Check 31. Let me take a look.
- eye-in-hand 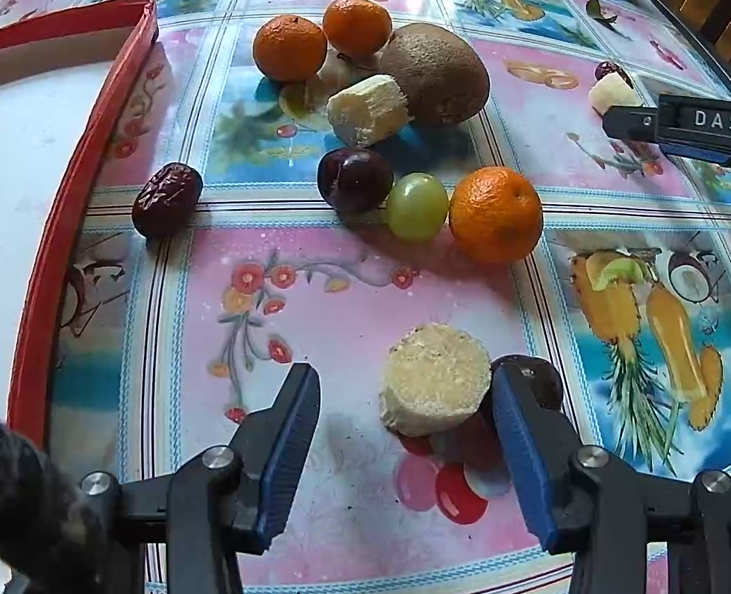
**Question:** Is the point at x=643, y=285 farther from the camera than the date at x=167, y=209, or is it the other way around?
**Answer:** the point at x=643, y=285

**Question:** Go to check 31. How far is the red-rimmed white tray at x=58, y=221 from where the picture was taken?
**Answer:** The depth is 120 mm.

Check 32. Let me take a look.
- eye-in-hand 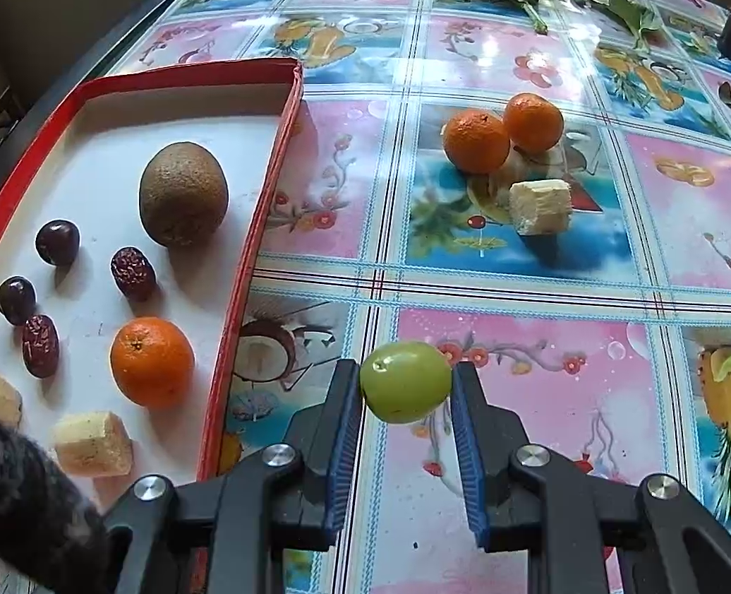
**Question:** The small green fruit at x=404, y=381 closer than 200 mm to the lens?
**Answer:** Yep

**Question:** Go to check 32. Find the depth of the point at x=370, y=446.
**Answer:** It's roughly 164 mm from the lens.

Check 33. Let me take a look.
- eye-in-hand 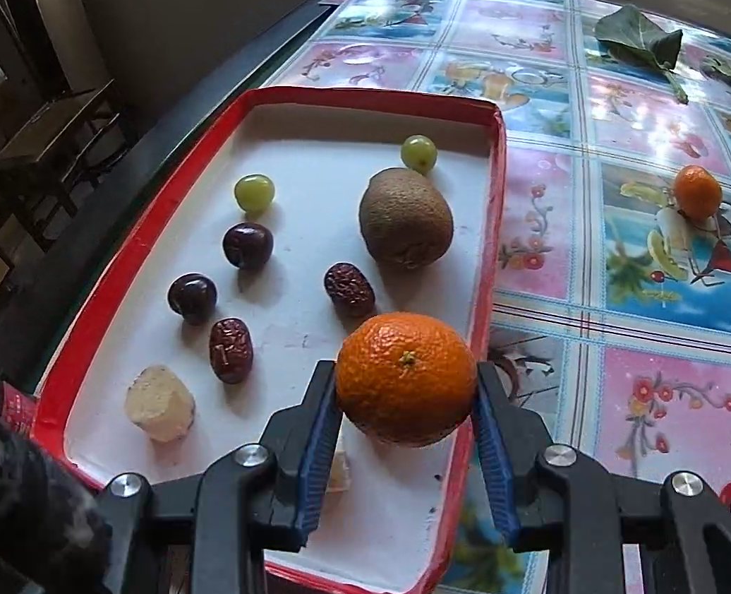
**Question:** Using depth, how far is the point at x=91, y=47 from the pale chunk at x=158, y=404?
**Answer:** They're about 1878 mm apart.

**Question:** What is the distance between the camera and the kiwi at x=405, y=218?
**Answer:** Roughly 202 mm.

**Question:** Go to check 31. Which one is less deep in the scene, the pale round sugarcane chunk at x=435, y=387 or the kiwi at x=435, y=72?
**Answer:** That would be the pale round sugarcane chunk.

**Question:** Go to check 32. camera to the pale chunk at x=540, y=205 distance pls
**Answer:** It's 191 mm away.

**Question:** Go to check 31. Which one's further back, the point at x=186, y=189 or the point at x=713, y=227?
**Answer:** The point at x=713, y=227 lies farther out.

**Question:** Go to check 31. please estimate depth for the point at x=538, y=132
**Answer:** I'd estimate 206 mm.

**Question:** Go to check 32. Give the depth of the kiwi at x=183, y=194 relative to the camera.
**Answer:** I'd estimate 185 mm.

